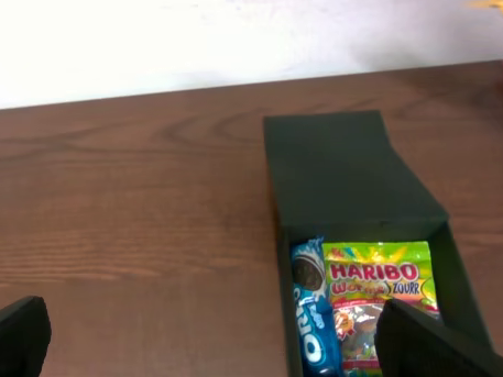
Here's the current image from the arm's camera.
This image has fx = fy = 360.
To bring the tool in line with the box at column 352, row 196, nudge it right.
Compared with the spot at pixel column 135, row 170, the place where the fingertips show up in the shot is lower.
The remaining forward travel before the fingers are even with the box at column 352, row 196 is 13.8 inches.
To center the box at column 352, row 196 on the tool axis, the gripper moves 7.5 inches to the right and 5.6 inches down.
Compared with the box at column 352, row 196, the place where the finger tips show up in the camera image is lower.
